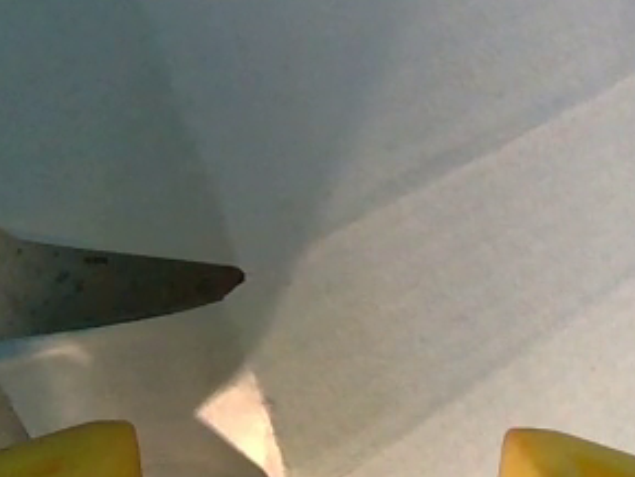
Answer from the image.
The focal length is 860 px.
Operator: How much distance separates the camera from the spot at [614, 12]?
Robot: About 14.2 cm from the camera.
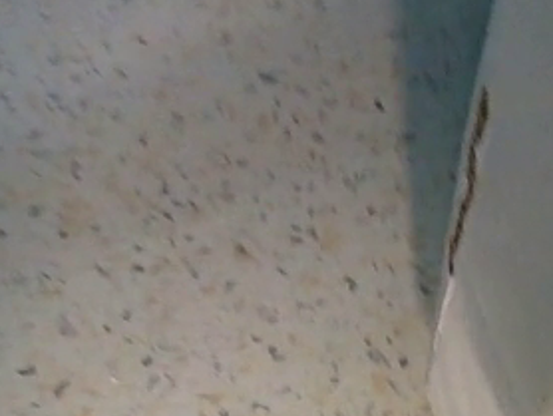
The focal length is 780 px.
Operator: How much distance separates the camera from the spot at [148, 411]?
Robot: About 15.2 cm from the camera.
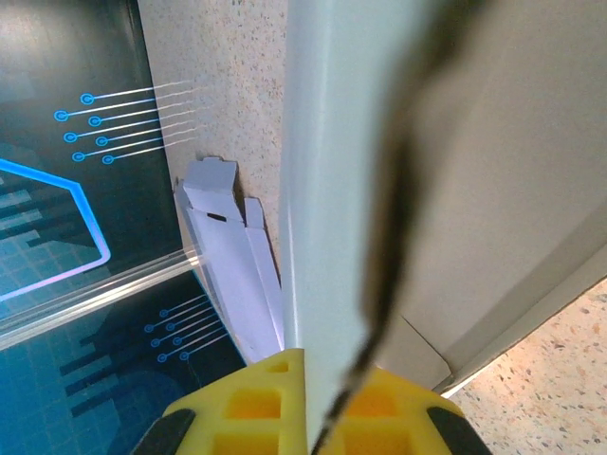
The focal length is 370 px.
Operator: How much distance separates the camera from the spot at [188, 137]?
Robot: About 46.9 cm from the camera.
